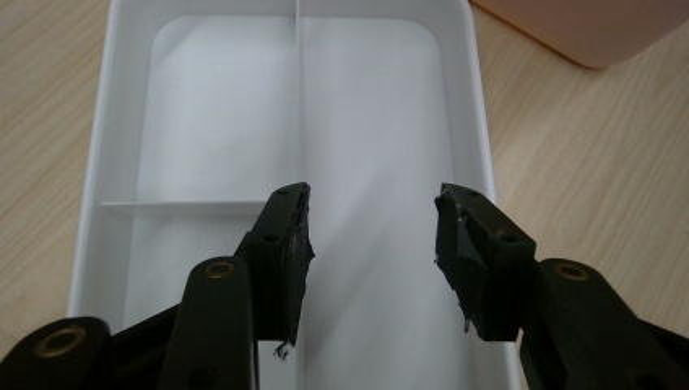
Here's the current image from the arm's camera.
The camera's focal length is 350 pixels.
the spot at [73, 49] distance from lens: 17 cm
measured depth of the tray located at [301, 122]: 17 cm
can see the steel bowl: N
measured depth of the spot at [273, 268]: 8 cm
